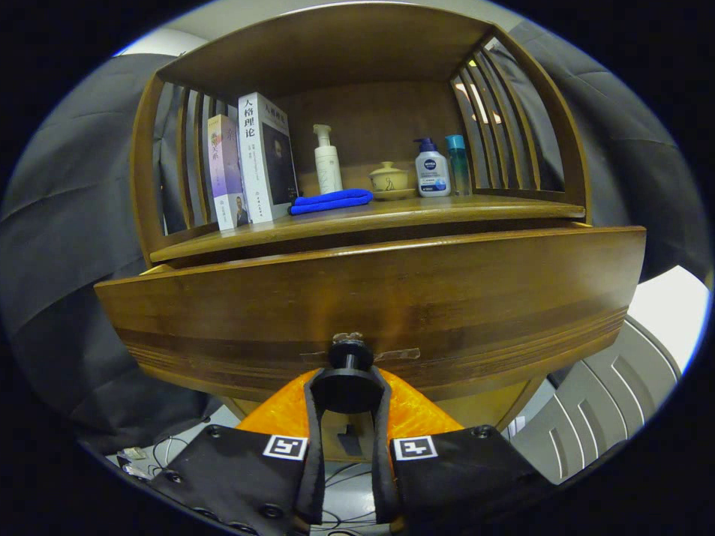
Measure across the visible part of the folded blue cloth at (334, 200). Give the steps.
Actual size ~ 13.2 cm
Opposite edges: (291, 207), (372, 194)
Size in pixels = sqrt((372 - 291)**2 + (207 - 194)**2) = 82 px
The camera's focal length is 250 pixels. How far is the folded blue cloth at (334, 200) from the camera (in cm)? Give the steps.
Depth = focal length * actual size / size in pixels = 250 * 13.2 / 82 = 40.2 cm
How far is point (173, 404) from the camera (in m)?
0.66
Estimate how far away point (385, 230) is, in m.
0.21
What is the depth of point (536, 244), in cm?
10.7
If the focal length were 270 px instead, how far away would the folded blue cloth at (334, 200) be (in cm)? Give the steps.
Depth = focal length * actual size / size in pixels = 270 * 13.2 / 82 = 43.5 cm
